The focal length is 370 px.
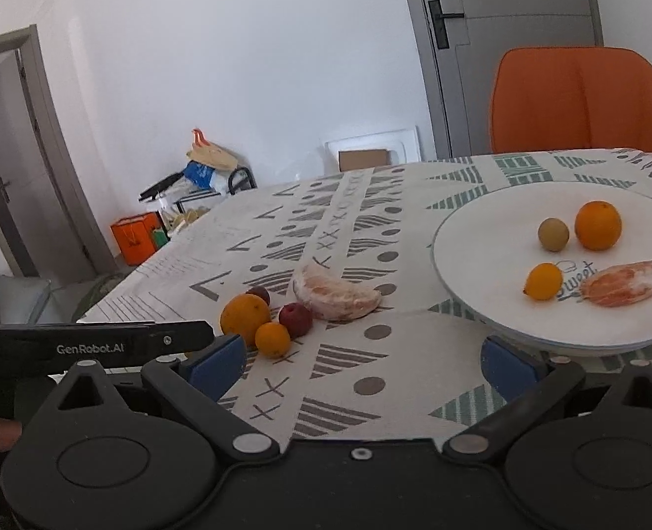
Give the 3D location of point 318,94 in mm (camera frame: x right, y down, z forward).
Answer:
(-51, -825, 1667)

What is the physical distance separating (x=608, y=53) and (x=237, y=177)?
5.700 ft

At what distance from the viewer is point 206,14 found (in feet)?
5.103

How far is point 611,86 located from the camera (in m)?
0.541

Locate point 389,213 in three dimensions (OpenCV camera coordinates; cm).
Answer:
(6.9, -5.6, 39.5)

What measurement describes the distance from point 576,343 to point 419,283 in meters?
0.145

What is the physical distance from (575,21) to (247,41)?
5.219ft

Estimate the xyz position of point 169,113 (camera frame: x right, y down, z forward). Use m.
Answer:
(-0.954, -0.883, 1.935)

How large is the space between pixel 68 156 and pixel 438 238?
110.37 inches

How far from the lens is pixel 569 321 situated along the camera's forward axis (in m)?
0.190

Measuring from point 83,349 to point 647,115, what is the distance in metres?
0.931

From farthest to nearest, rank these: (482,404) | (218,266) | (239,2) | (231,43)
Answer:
1. (231,43)
2. (239,2)
3. (218,266)
4. (482,404)

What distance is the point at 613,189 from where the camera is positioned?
24.1 cm

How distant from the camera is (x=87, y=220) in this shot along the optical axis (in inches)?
91.83

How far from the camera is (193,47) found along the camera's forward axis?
5.499ft

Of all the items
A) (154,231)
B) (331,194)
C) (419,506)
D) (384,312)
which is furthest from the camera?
(154,231)

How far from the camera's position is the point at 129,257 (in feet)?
8.195

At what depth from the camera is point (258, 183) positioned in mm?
2023

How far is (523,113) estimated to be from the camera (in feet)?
1.987

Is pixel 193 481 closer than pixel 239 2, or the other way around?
pixel 193 481

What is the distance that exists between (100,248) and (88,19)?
169.2cm

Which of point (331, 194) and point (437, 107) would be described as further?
point (437, 107)

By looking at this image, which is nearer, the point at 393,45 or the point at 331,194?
the point at 331,194
